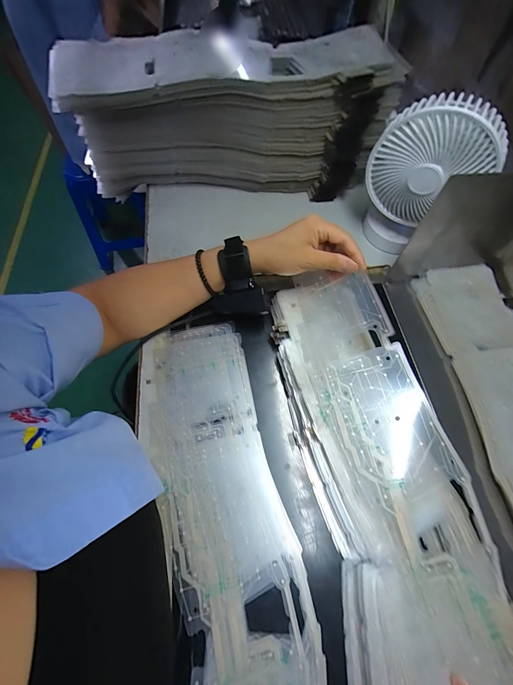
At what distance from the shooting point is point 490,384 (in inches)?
14.43

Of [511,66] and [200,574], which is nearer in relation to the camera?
[200,574]

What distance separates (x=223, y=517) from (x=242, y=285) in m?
0.262

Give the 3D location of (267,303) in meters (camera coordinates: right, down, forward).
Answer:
(0.014, -0.050, 0.376)

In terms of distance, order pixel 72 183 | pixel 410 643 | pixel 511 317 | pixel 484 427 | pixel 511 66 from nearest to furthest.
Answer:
pixel 410 643 < pixel 484 427 < pixel 511 317 < pixel 511 66 < pixel 72 183

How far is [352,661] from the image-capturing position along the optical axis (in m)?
0.256

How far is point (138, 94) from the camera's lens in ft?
1.288

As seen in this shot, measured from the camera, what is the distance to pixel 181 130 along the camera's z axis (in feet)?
1.463

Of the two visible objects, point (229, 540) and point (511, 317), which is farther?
point (511, 317)

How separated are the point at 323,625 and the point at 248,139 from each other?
23.63 inches

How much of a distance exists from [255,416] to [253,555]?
13.7cm

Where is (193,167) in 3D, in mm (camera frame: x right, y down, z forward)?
(-103, -289, 488)

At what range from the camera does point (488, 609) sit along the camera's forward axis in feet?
0.826

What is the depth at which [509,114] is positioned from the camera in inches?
21.17

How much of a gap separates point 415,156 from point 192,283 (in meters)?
0.310

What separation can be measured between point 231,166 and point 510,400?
0.518 metres

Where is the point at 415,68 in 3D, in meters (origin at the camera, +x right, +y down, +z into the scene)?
(0.384, -0.663, 0.716)

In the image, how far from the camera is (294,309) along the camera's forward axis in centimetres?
38.2

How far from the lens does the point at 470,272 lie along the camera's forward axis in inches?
17.51

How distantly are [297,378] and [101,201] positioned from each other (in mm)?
1274

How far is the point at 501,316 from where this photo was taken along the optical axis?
416 mm

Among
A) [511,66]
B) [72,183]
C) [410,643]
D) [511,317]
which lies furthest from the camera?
[72,183]

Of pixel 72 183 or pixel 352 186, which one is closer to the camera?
pixel 352 186
